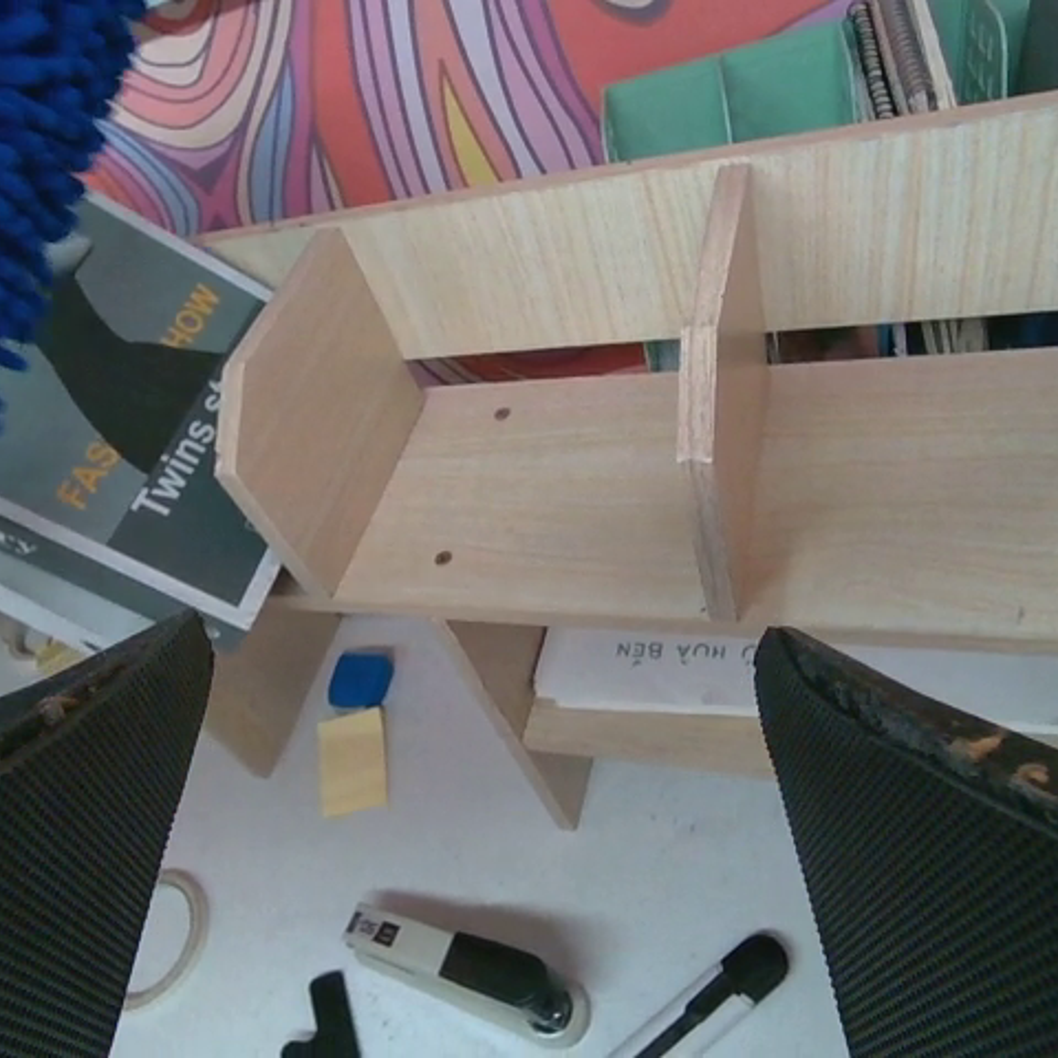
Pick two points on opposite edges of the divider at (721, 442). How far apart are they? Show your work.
Physical size ≈ 16.8 cm
Endpoints: (716, 618), (730, 168)
Size in pixels = √((730 - 716)² + (618 - 168)²) = 450 px
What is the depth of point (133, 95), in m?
0.660
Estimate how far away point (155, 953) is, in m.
0.597
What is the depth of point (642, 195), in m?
0.350
